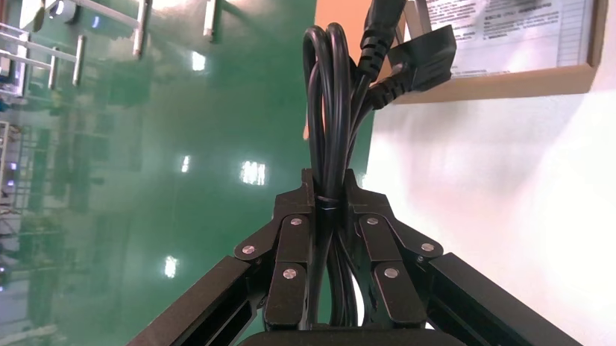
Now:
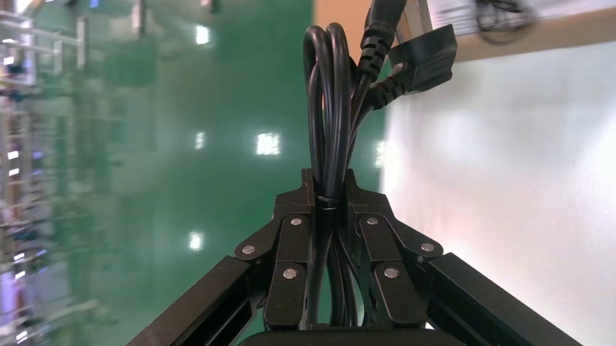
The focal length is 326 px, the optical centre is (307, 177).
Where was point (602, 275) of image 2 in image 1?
[541, 275]
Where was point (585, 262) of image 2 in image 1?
[528, 265]
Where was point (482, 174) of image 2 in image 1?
[447, 189]
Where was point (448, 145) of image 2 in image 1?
[420, 163]
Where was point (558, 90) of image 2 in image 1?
[507, 122]
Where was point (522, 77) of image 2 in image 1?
[480, 111]
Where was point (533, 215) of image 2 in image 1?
[488, 224]
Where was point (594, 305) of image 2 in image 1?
[535, 301]
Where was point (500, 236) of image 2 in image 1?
[461, 242]
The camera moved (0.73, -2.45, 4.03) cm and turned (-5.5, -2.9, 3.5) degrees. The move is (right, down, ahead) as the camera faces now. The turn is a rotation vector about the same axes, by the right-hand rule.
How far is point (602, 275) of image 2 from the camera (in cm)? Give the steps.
Same point in image 1: (541, 275)
Lens distortion: small
Without the rotation = (541, 275) rotated by (5.5, 2.9, -3.5) degrees = (566, 230)
Disparity in y = 230 - 275 = -45 px
Pixels from centre = 230 - 177 = 53 px
Depth = (focal length * move down - pixels from centre * move ahead) / disparity = (326 * (-2.45) - 53 * 4.03) / (-45) = (-798.7 - 213.59) / (-45) = -1012.29 / (-45) = 22.5 cm
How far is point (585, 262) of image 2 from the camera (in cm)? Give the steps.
Same point in image 1: (528, 265)
Lens distortion: small
Without the rotation = (528, 265) rotated by (5.5, 2.9, -3.5) degrees = (552, 221)
Disparity in y = 221 - 262 = -41 px
Pixels from centre = 221 - 177 = 44 px
Depth = (focal length * move down - pixels from centre * move ahead) / disparity = (326 * (-2.45) - 44 * 4.03) / (-41) = (-798.7 - 177.32) / (-41) = -976.02 / (-41) = 23.8 cm
